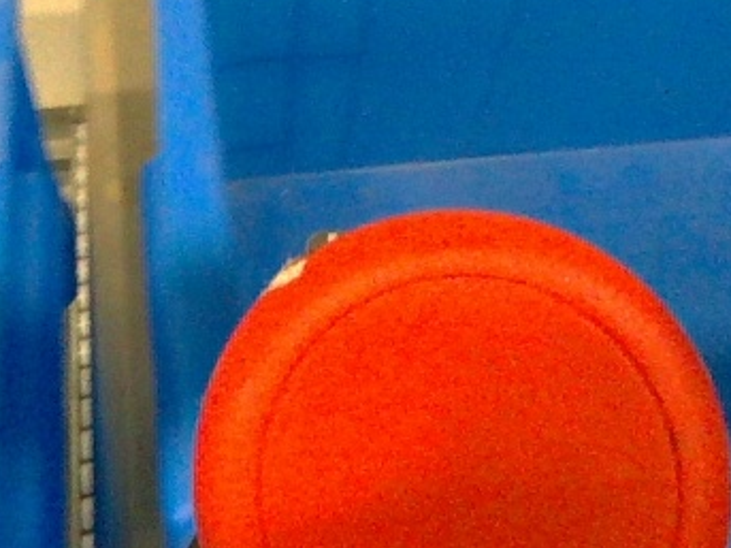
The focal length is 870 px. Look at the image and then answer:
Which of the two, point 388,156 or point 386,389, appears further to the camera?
point 388,156

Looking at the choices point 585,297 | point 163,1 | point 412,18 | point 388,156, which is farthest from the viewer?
point 388,156

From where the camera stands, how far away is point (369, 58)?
35.0 cm

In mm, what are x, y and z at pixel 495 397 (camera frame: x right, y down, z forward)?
(9, 9, 62)

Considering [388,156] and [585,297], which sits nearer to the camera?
[585,297]

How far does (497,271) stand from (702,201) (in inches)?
16.29

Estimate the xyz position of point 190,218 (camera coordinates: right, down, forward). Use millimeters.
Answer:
(-42, -13, 206)

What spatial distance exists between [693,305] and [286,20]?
0.762 ft

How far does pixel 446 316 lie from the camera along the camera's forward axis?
64mm

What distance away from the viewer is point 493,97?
15.37 inches

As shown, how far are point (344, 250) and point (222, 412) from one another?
1.5cm

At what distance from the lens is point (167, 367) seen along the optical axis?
0.629 ft

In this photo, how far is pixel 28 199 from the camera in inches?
9.44

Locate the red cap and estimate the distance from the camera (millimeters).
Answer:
(463, 463), 64 millimeters

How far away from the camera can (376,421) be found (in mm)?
64

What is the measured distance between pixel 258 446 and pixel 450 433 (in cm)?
1.4

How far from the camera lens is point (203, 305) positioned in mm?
194

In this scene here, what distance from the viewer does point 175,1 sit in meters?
0.247
